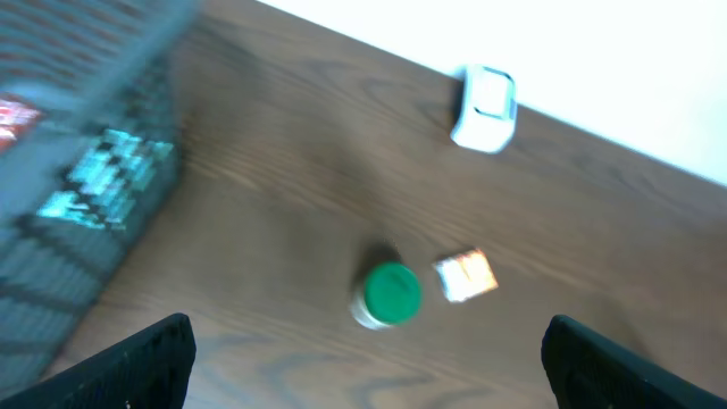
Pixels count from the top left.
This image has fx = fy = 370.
The nearer to the camera, of the grey basket and the red packet at (18, 113), is the grey basket.
Side to side, the width of the green round lid is about seven centimetres.
